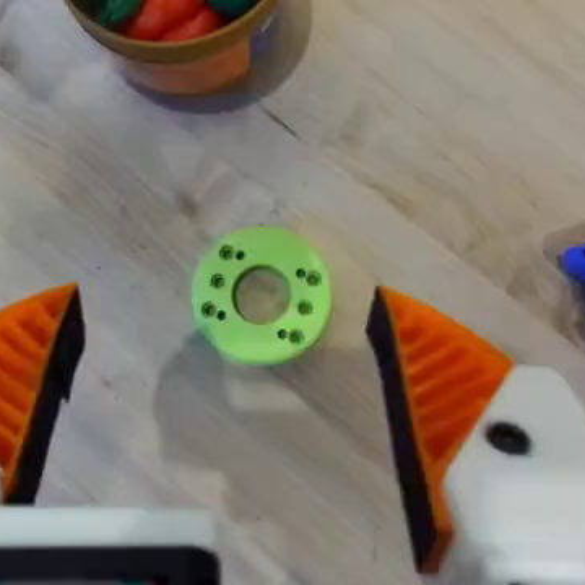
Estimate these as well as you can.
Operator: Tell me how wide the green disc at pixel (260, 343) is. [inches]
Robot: 3.4 in
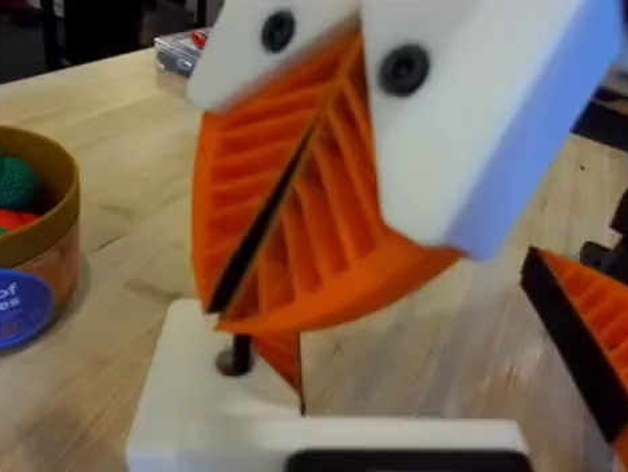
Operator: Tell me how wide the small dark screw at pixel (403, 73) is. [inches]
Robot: 0.4 in
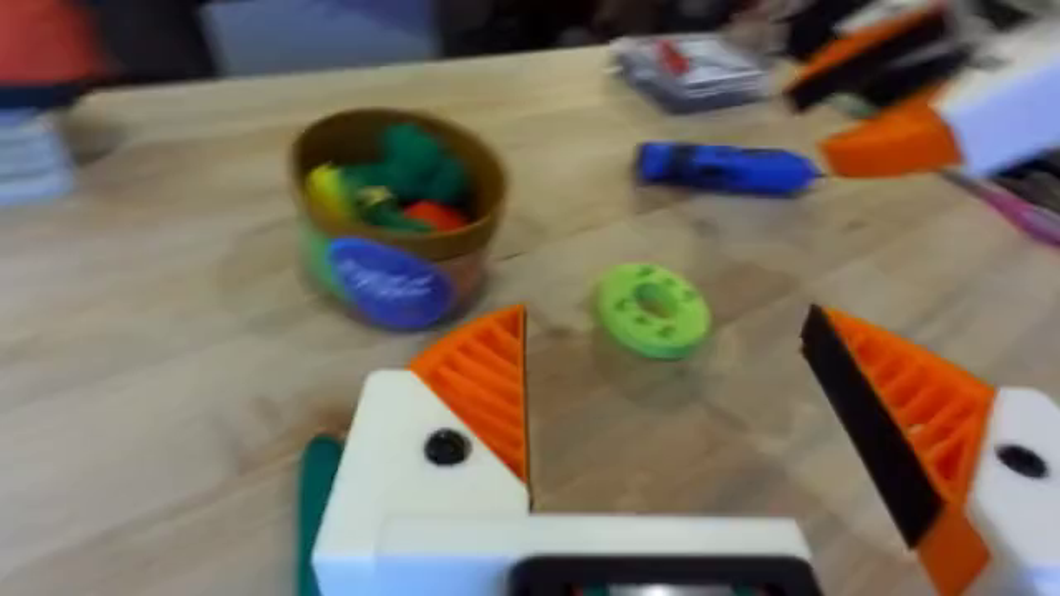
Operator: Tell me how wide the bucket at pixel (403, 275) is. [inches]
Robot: 4.6 in
